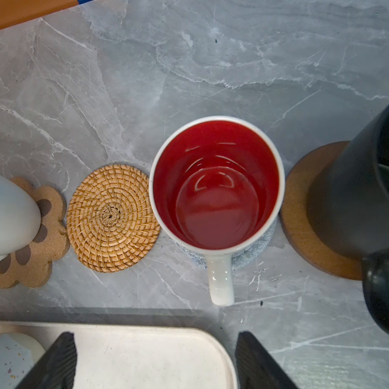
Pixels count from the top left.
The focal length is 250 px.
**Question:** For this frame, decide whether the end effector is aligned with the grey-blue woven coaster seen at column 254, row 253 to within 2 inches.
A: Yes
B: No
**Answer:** B

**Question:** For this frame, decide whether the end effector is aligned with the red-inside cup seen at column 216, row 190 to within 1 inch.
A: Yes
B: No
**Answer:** B

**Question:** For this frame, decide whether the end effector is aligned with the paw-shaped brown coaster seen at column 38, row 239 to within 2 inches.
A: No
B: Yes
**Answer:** A

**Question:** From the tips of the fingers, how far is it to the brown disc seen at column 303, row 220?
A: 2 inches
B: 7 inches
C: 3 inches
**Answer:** B

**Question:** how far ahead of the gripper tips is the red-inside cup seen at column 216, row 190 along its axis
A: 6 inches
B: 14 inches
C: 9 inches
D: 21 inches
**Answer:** A

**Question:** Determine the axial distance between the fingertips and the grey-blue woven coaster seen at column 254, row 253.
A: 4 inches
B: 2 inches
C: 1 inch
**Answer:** A

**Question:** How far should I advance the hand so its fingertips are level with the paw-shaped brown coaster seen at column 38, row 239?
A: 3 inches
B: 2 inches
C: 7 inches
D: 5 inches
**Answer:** C

